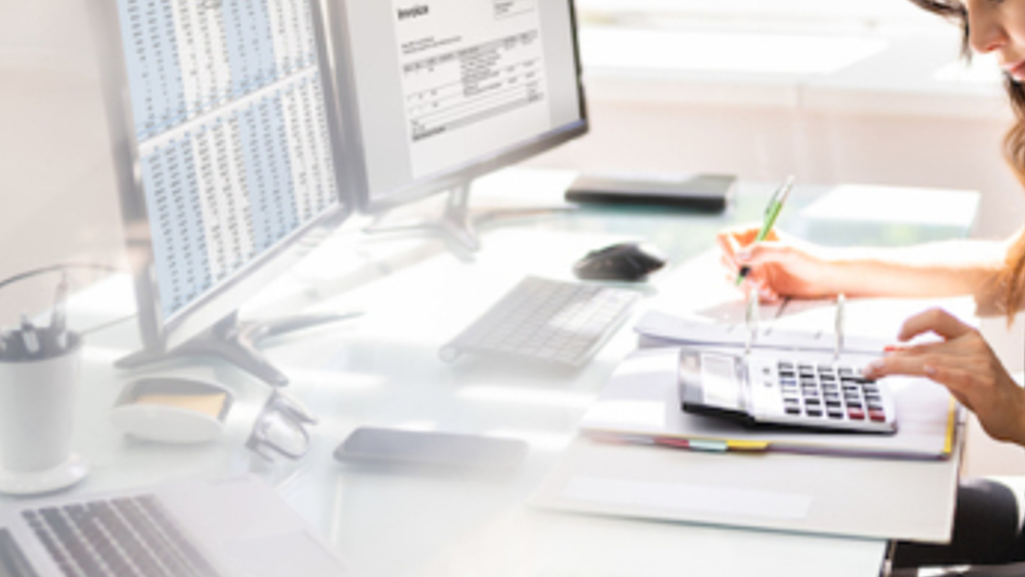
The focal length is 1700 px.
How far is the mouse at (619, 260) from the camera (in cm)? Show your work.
Edges: (574, 265), (666, 265)
Real size parallel to the image plane ≈ 9.7 cm
Size in pixels = 666 − 574 = 92 px
Distance from the camera = focal length × real size / size in pixels = 1700 × 9.7 / 92 = 179.2 cm
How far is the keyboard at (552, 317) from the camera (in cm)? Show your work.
Edges: (441, 353), (638, 295)
Real size parallel to the image plane ≈ 19.1 cm
Size in pixels = √((638 − 441)² + (353 − 295)²) = 205 px
Distance from the camera = focal length × real size / size in pixels = 1700 × 19.1 / 205 = 158.4 cm
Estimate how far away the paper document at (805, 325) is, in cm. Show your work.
Edges: (635, 325), (976, 323)
Real size parallel to the image plane ≈ 32.1 cm
Size in pixels = √((976 − 635)² + (325 − 323)²) = 341 px
Distance from the camera = focal length × real size / size in pixels = 1700 × 32.1 / 341 = 160.0 cm
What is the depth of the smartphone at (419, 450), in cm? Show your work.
Edges: (336, 447), (526, 456)
Real size parallel to the image plane ≈ 13.9 cm
Size in pixels = √((526 − 336)² + (456 − 447)²) = 190 px
Distance from the camera = focal length × real size / size in pixels = 1700 × 13.9 / 190 = 124.4 cm
